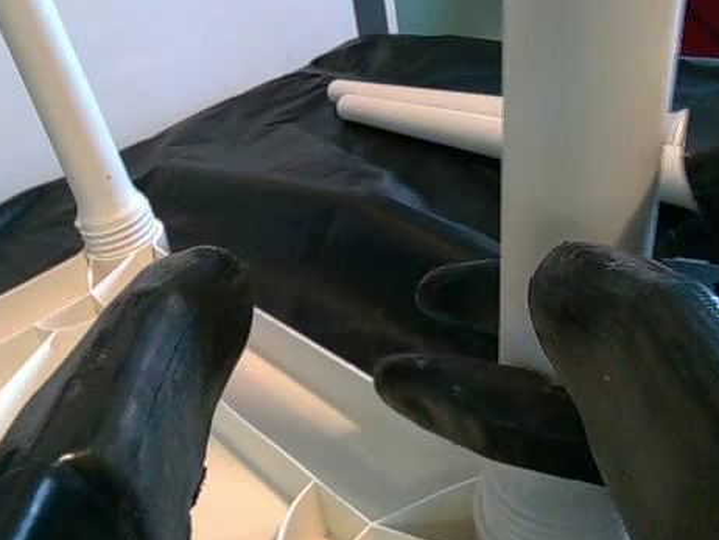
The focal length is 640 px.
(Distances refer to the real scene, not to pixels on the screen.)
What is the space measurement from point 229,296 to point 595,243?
0.08 m

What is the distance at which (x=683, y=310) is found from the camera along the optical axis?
0.231 ft

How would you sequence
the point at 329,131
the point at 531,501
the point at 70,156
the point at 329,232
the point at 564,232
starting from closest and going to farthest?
1. the point at 564,232
2. the point at 531,501
3. the point at 70,156
4. the point at 329,232
5. the point at 329,131

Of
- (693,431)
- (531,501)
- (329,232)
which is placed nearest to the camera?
(693,431)

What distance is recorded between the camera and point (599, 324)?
8.3 centimetres

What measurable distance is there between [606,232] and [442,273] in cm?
8.8

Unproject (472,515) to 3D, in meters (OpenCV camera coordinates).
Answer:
(0.037, 0.081, 0.212)

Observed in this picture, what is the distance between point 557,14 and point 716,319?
6.5 centimetres

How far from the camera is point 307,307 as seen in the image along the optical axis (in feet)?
1.30

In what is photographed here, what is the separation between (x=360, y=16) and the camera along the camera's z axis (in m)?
0.91

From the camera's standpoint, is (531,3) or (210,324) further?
(531,3)

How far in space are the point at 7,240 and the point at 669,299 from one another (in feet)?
2.00

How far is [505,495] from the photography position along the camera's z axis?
186mm

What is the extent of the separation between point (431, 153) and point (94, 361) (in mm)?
530

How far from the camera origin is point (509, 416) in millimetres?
147

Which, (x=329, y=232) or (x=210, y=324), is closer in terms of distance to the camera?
(x=210, y=324)

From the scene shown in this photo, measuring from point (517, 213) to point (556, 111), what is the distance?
0.02m

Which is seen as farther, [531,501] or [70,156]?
[70,156]

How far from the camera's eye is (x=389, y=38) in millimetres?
870

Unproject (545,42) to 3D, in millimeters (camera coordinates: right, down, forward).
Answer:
(34, -41, 114)

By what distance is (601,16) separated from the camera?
0.353ft

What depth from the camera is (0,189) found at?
584 millimetres

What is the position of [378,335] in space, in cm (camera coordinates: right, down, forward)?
(1.1, 3.6, 35.8)
